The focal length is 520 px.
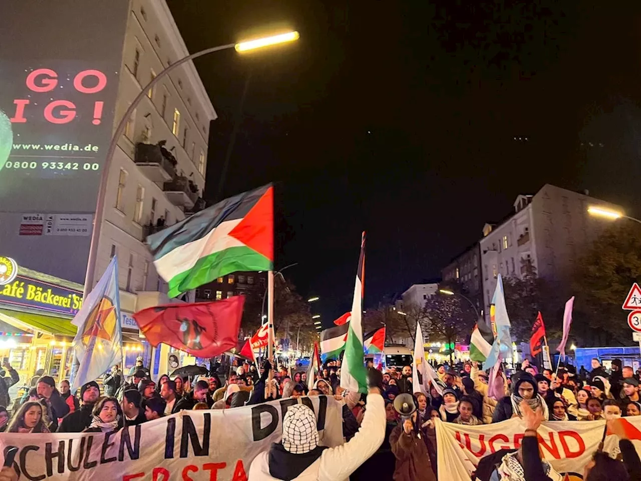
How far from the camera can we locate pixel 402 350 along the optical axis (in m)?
42.3

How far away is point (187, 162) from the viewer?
34344mm

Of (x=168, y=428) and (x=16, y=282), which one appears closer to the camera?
(x=168, y=428)

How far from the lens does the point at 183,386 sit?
11.2 metres

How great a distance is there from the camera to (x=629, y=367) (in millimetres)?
11266

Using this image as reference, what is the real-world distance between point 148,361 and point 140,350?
9.66 feet

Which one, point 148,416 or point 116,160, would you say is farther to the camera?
point 116,160

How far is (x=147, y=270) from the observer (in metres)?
28.3

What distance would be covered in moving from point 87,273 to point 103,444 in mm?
4610

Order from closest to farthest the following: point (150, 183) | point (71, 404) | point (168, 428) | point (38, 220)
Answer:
1. point (168, 428)
2. point (71, 404)
3. point (38, 220)
4. point (150, 183)

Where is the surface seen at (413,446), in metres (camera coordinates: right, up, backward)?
(1.14, -2.53, -6.34)

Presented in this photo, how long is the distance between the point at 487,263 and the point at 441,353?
13.3 meters

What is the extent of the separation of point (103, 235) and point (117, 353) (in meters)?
16.4

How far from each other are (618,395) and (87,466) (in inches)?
401

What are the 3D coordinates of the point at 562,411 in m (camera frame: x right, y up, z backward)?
(3.78, -2.68, -8.10)

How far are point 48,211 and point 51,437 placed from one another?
1759cm

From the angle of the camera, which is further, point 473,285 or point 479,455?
point 473,285

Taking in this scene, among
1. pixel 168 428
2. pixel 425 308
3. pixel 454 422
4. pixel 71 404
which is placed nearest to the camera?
pixel 168 428

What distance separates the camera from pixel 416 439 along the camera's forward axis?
21.1ft

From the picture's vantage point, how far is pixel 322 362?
22844 millimetres

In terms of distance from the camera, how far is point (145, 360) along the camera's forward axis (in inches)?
1086

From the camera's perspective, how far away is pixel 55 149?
21219 mm

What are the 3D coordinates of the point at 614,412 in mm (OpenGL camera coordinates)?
(3912, -2288, -6879)
